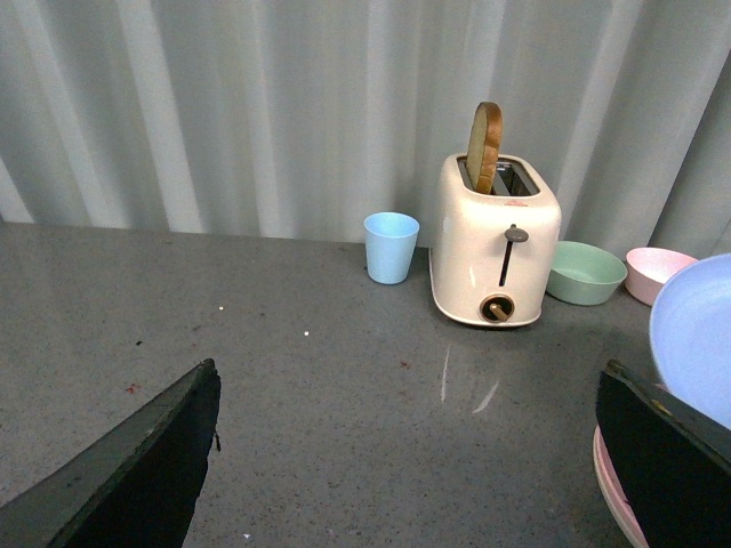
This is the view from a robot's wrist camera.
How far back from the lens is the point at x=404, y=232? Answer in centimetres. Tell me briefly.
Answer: The estimated depth of the point at x=404, y=232 from the camera is 67.6 cm.
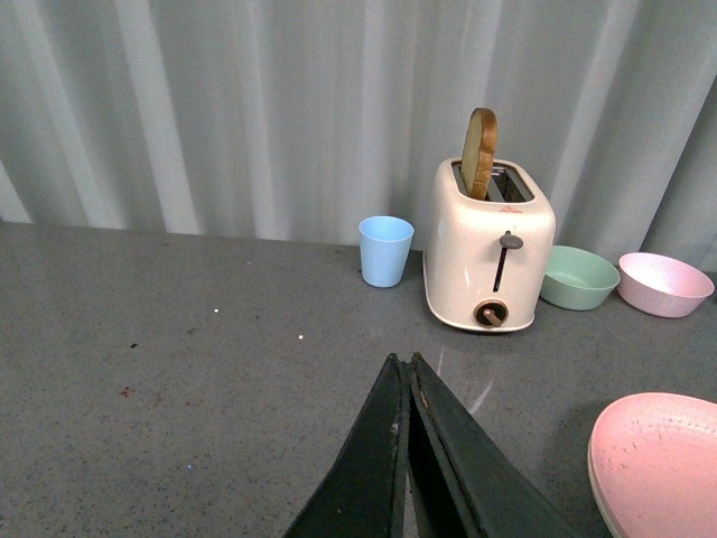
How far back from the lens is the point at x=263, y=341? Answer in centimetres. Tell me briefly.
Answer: The estimated depth of the point at x=263, y=341 from the camera is 53.8 cm.
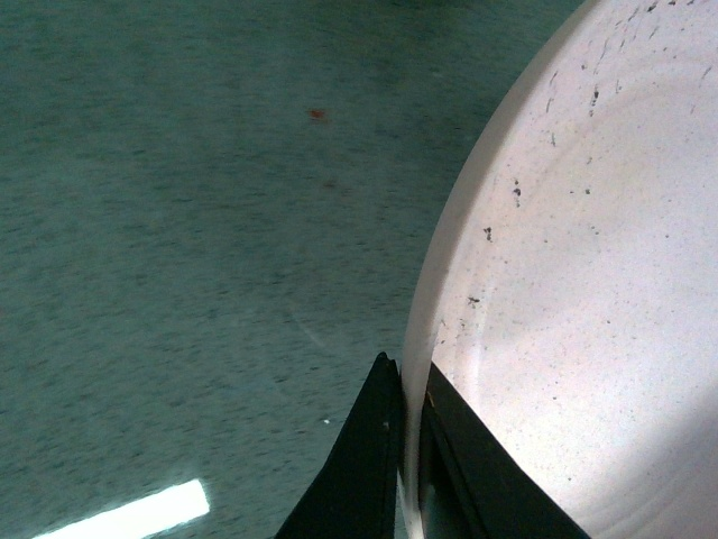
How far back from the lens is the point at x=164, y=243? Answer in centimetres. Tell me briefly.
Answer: The estimated depth of the point at x=164, y=243 from the camera is 25.8 cm.
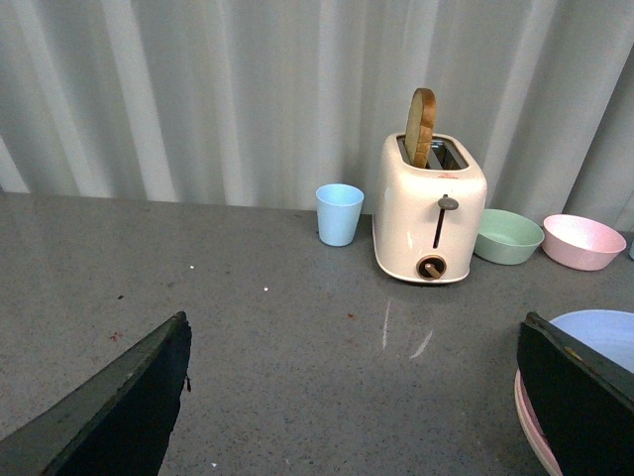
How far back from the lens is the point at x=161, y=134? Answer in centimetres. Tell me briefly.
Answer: The estimated depth of the point at x=161, y=134 from the camera is 70.8 cm.
